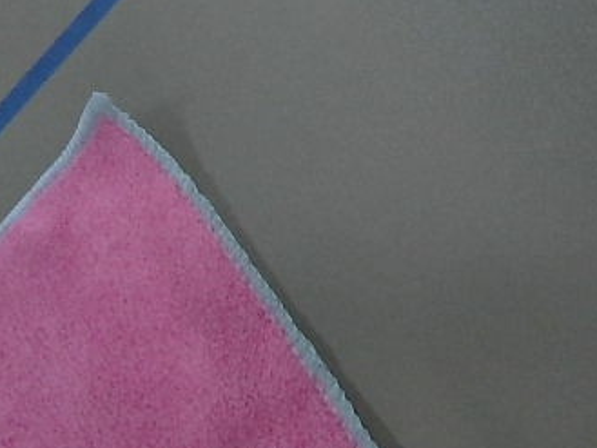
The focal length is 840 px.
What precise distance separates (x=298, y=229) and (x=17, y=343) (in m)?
0.111

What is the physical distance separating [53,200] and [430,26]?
0.146 m

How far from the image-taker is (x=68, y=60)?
1.028ft

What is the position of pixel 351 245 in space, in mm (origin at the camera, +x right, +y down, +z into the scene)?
(16, 6, 247)

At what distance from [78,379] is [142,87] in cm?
10.1

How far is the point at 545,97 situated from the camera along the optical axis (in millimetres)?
225

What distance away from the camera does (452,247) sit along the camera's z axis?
23.1 cm

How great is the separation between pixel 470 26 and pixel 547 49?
2.4cm

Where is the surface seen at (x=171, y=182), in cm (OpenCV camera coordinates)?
(-4.1, -1.4, 27.7)

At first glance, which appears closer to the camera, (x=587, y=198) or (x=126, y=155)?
(x=587, y=198)

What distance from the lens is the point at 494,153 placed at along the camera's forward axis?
0.755 feet

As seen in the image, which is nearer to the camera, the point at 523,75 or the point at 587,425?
the point at 587,425

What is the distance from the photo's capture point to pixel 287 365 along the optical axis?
245 mm

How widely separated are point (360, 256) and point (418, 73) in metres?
0.057

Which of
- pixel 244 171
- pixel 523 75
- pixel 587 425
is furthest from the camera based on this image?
pixel 244 171

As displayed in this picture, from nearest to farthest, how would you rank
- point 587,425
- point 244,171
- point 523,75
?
point 587,425 → point 523,75 → point 244,171

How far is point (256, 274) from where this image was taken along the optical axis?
25.6 centimetres

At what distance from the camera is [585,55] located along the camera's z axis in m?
0.222

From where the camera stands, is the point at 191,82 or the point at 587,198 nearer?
the point at 587,198

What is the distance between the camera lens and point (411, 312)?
0.768 feet

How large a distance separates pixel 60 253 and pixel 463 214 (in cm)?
14.2

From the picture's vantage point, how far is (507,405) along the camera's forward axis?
0.218 metres

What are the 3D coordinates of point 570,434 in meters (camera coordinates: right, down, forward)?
(0.068, 0.053, 0.209)
